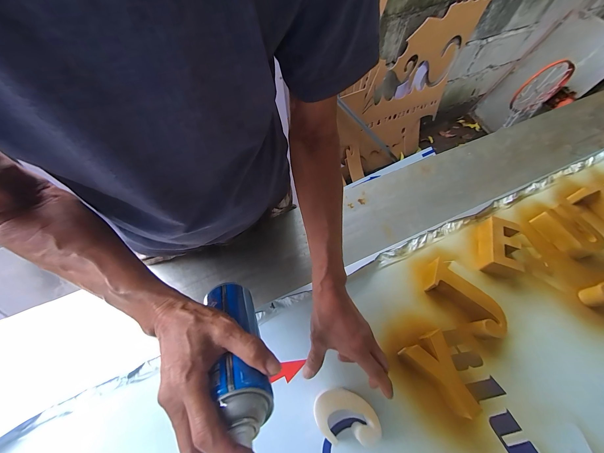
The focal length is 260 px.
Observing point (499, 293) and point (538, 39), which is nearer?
point (499, 293)

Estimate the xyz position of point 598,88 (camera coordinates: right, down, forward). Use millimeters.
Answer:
(1666, -774, 1438)

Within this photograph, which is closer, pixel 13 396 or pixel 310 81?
pixel 310 81

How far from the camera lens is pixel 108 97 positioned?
0.17m

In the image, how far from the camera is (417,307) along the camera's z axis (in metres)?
0.47

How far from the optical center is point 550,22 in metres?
1.51

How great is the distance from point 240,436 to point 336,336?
0.17m

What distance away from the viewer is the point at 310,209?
37.2cm

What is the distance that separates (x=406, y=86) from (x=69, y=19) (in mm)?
1614

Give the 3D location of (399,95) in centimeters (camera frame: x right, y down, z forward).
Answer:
(54.9, -73.6, 144.7)

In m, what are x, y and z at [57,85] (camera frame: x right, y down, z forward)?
(-0.144, -0.083, 0.151)

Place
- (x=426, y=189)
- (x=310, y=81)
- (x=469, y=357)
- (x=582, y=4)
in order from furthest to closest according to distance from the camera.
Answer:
(x=582, y=4) → (x=426, y=189) → (x=469, y=357) → (x=310, y=81)

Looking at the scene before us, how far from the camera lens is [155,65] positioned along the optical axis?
16.9cm

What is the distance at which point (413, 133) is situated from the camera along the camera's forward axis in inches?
65.69

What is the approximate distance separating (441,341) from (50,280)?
1.42 meters

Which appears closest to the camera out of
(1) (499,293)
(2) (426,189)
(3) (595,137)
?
(1) (499,293)

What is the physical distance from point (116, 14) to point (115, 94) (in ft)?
0.16

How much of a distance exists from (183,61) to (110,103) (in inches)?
2.25

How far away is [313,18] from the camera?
21.5 cm

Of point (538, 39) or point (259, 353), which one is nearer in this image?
point (259, 353)

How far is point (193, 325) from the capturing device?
0.24 meters

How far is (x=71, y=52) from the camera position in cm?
14.4

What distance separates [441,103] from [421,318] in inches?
67.93
